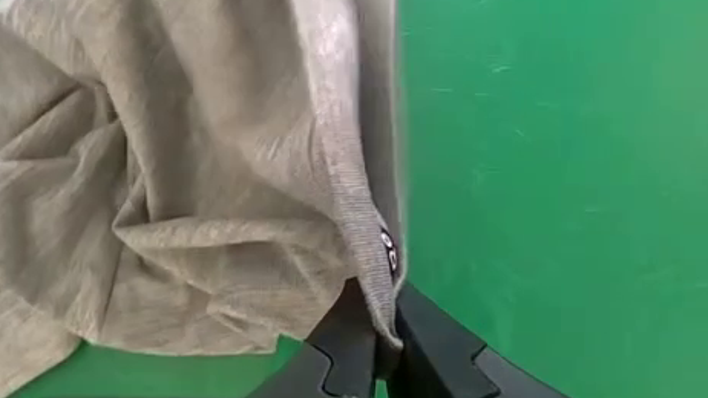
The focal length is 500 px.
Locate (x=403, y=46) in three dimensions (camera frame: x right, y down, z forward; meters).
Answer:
(0.020, -0.063, 0.209)

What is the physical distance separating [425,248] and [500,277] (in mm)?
31

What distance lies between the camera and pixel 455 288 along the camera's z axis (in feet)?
0.631

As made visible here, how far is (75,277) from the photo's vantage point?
0.561 ft

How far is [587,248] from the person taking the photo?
20.1 centimetres

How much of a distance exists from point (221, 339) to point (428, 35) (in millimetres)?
147

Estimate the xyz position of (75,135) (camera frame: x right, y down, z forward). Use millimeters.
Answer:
(-104, -24, 178)

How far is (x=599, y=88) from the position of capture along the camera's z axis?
21.5 cm

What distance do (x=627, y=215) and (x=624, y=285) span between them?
0.028 meters

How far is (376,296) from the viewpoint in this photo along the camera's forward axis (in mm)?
92

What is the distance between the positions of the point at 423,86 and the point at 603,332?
120mm

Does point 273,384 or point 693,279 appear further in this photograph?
point 693,279

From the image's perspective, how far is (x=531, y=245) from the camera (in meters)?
0.199

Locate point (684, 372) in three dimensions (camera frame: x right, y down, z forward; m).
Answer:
(0.127, 0.067, 0.195)

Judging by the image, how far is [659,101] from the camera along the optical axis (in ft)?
0.709

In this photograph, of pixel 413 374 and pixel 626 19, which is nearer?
pixel 413 374

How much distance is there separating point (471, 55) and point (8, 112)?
0.180 meters

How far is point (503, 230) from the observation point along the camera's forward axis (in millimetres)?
199

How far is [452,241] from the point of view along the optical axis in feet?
0.643

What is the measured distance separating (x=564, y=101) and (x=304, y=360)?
18.3 cm

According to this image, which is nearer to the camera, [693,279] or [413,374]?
[413,374]
